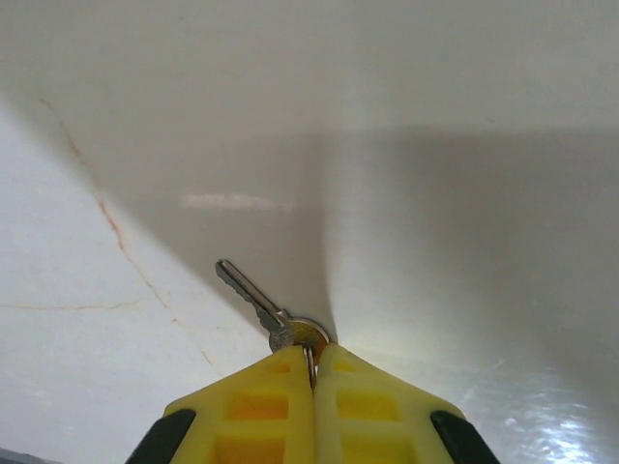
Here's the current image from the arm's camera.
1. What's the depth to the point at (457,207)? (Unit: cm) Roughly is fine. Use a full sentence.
The z-distance from the camera to the point at (457,207) is 7 centimeters.
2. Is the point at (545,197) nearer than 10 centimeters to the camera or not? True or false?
true
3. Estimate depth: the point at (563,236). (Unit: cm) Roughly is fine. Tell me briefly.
The point at (563,236) is at a depth of 7 centimeters.
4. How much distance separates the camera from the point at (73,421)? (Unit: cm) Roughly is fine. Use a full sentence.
The distance between the camera and the point at (73,421) comes out to 14 centimeters.
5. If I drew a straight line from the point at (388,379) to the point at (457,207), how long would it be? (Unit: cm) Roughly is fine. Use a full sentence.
The 3D distance between the point at (388,379) and the point at (457,207) comes to 4 centimeters.
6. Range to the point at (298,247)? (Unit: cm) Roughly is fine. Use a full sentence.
Judging by eye, the point at (298,247) is 8 centimeters from the camera.
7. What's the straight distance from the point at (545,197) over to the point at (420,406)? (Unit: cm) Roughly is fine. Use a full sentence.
The distance separating the point at (545,197) and the point at (420,406) is roughly 4 centimeters.
